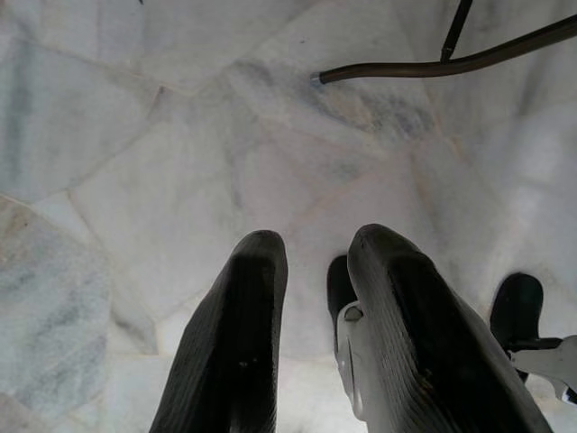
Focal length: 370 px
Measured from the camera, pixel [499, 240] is 0.65 metres away.
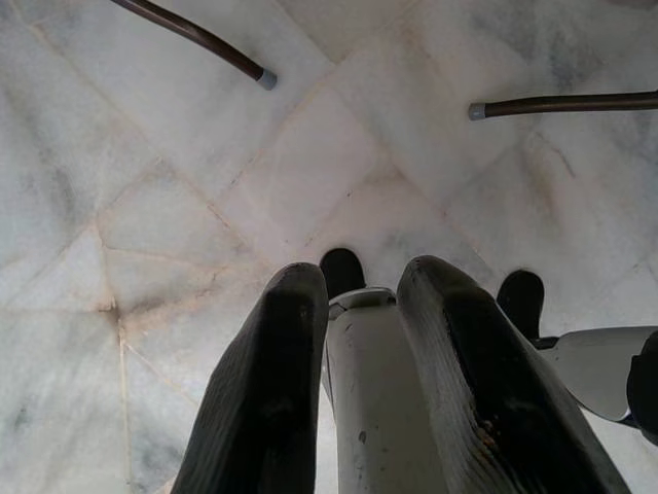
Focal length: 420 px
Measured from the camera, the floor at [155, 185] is 0.66 metres away.
